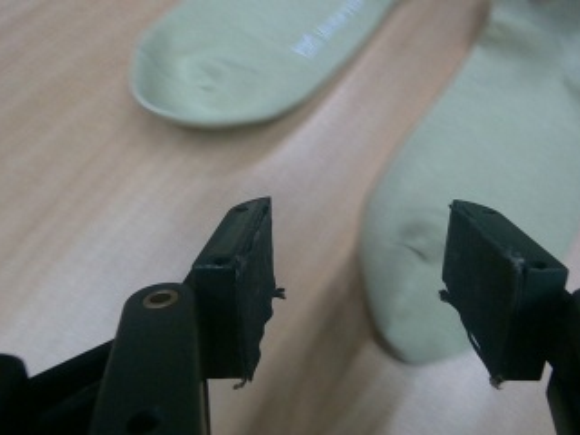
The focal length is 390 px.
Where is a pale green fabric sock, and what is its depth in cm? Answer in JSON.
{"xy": [566, 84], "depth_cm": 17.7}
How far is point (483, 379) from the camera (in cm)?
13.4
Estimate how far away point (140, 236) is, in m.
0.15
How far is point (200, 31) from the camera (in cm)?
18.2
